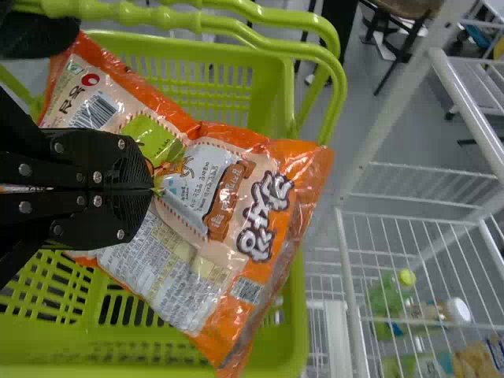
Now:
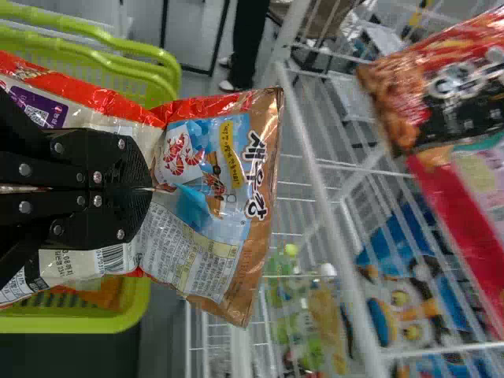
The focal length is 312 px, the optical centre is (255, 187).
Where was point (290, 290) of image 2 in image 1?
[403, 325]
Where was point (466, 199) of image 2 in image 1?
out of view
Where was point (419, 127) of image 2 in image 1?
out of view
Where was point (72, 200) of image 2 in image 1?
on the gripper
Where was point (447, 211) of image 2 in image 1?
out of view
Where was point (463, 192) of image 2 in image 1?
out of view
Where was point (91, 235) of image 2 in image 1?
on the gripper
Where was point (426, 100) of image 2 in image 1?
out of view
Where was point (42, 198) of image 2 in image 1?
on the gripper
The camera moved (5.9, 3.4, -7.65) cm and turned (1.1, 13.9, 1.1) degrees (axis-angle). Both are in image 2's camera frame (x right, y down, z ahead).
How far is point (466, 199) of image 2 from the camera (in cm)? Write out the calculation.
Same point in image 1: out of view, so can't triangulate
Estimated depth ≈ 26.9 cm
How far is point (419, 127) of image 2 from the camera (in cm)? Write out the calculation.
Same point in image 1: out of view, so can't triangulate
Estimated depth ≈ 32.2 cm
